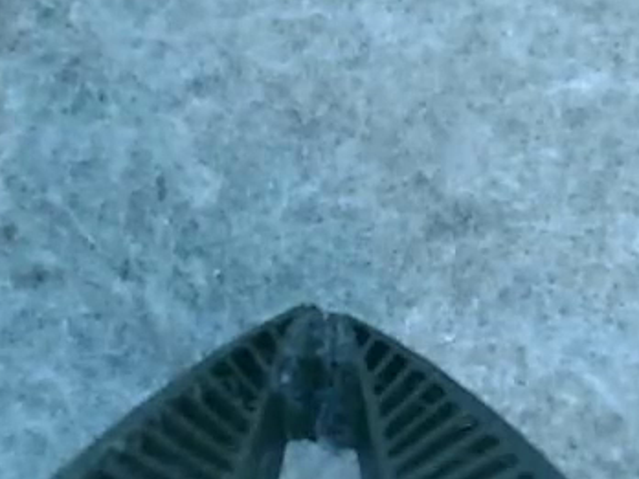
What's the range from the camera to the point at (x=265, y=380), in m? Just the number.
0.111
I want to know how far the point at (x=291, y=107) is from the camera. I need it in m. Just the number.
0.141
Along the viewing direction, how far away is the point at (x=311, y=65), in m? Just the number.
0.141
